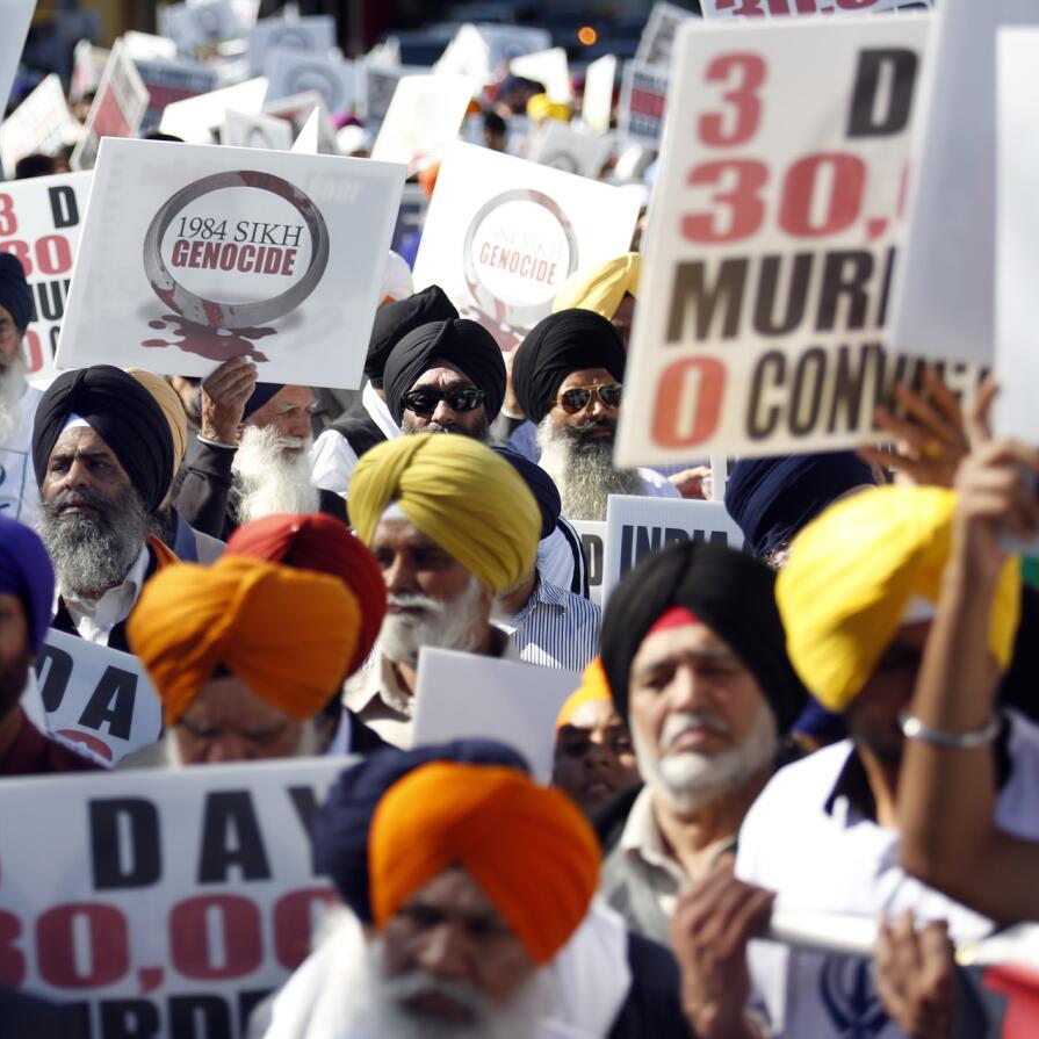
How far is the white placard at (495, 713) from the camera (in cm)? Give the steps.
Opposite edges: (416, 687), (556, 727)
Actual size ≈ 24.3 cm
Size in the image = √((556 − 416)² + (727 − 687)²) = 146 px
Focal length ≈ 4780 px
Distance from the camera = focal length × actual size ÷ size in the image = 4780 × 24.3 ÷ 146 = 795.6 cm
